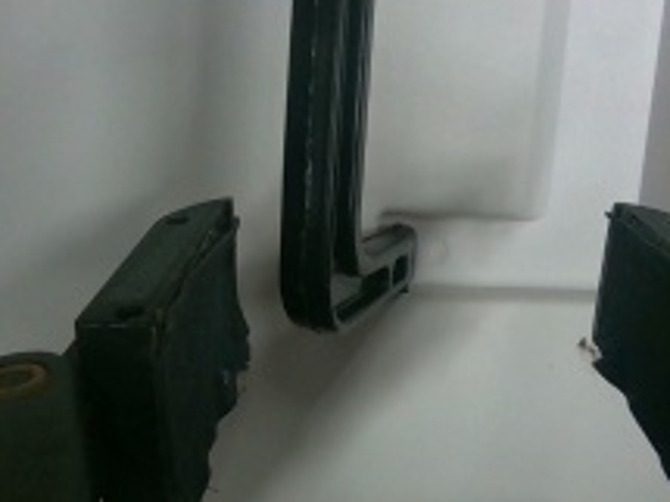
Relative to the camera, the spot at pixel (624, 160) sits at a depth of 12.9 centimetres.
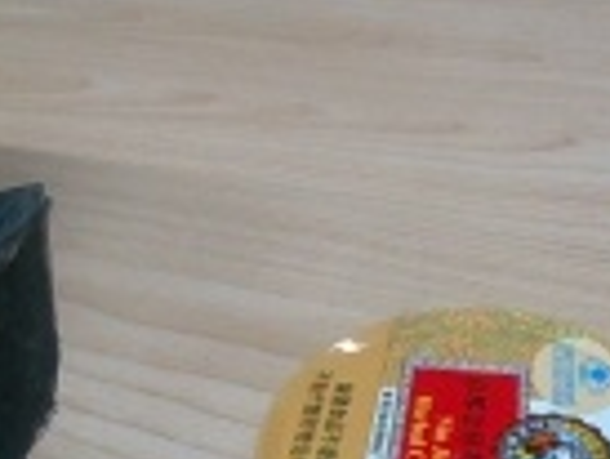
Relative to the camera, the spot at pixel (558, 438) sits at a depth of 15.1 centimetres.
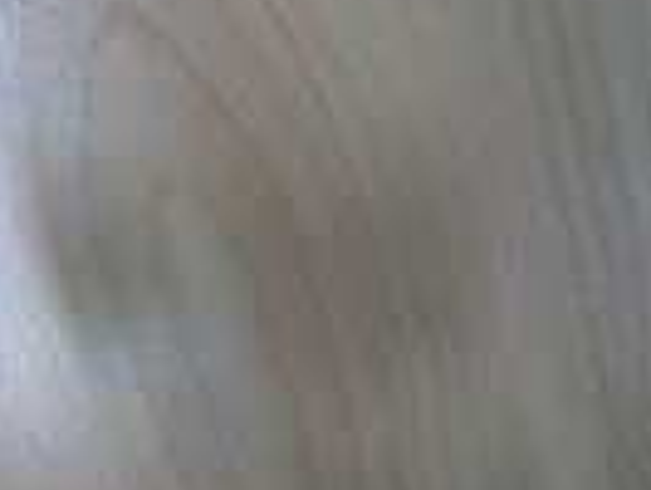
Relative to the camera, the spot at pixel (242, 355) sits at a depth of 14.1 centimetres.
